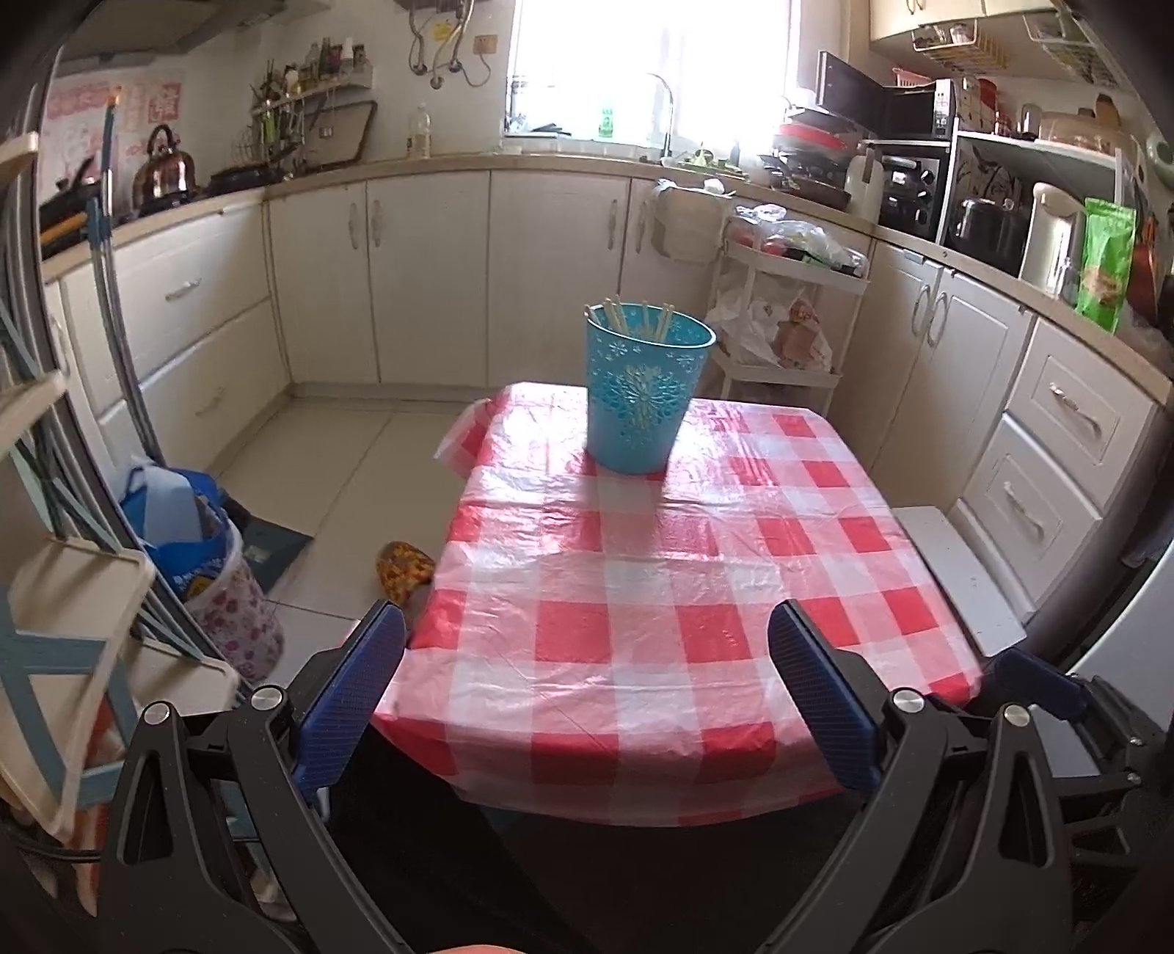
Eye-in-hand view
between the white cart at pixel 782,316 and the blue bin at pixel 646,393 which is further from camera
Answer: the white cart
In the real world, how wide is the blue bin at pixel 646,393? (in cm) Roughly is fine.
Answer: around 11 centimetres
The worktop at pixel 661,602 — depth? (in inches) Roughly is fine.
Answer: around 14 inches
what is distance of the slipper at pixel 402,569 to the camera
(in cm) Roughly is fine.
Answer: around 79 centimetres
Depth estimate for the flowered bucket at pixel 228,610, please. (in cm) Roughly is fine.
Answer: around 52 centimetres
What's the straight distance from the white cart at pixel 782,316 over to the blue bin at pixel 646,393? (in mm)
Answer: around 739 millimetres
